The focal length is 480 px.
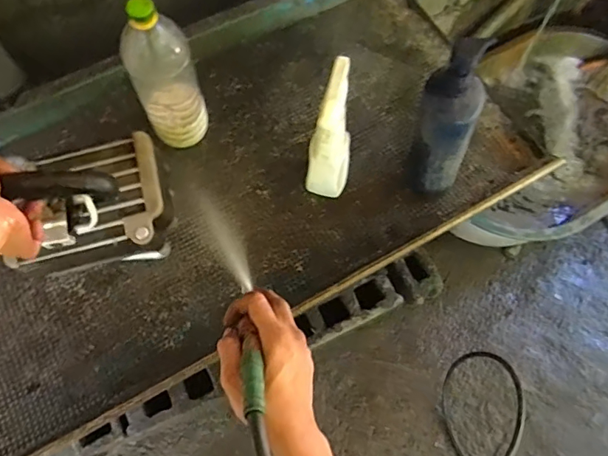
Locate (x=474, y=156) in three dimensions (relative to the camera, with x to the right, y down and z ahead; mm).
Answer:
(279, -118, 795)

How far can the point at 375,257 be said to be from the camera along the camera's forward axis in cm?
68.3

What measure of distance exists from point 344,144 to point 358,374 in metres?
0.896

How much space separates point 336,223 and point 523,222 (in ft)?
2.520

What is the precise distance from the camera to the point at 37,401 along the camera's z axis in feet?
2.151

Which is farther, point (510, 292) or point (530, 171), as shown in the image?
point (510, 292)

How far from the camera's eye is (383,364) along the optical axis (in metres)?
1.401

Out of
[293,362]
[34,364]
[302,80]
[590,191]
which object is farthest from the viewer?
[590,191]

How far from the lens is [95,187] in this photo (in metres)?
0.541

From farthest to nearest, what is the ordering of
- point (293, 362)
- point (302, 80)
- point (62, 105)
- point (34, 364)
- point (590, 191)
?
point (590, 191) → point (302, 80) → point (62, 105) → point (34, 364) → point (293, 362)

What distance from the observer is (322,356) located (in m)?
1.391

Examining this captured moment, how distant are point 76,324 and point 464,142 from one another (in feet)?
1.971

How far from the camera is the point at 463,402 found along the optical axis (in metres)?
1.367

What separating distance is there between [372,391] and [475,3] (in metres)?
1.096

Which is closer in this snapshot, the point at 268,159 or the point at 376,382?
the point at 268,159

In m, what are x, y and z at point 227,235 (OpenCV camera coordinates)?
(-0.107, 0.010, 0.679)

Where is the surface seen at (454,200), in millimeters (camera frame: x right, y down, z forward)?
(236, -44, 761)

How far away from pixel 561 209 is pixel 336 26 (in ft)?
2.705

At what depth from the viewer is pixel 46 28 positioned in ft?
2.535

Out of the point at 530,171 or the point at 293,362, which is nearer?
the point at 293,362

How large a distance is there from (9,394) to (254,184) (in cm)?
45.5

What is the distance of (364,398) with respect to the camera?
1371mm

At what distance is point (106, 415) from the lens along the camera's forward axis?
597 mm
